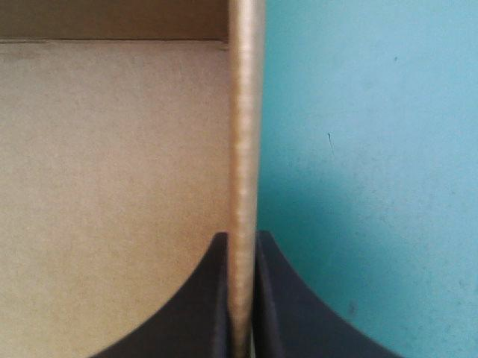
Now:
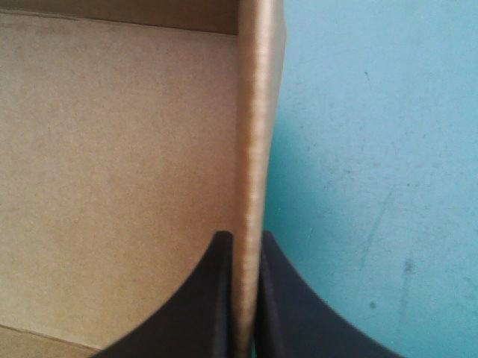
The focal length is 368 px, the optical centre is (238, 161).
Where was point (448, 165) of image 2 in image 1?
[393, 220]
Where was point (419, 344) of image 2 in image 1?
out of view
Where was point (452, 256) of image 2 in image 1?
[392, 304]
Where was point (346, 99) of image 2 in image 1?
[310, 156]
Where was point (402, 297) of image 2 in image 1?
hidden
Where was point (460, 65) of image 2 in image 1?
[409, 133]
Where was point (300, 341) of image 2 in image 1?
on the gripper
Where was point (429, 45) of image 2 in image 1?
[382, 116]
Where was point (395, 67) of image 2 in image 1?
[353, 132]
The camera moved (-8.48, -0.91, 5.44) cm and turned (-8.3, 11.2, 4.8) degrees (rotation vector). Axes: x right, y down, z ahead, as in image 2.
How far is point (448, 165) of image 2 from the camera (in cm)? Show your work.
In image 1: (393, 220)
Lens distortion: small
With the camera's turn undone = (393, 220) rotated by (8.3, -11.2, -4.8) degrees = (315, 155)
Parallax in x = 315 - 448 = -133 px
Pixels from centre = 315 - 238 = 77 px
Depth = (focal length · move right - pixels from centre · move ahead) / parallax = (368 · (-8.48) - 77 · 5.44) / (-133) = (-3120.64 - 418.88) / (-133) = -3539.52 / (-133) = 26.6 cm
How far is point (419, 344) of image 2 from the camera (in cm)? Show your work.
In image 1: out of view, so can't triangulate
Depth ≈ 26.3 cm
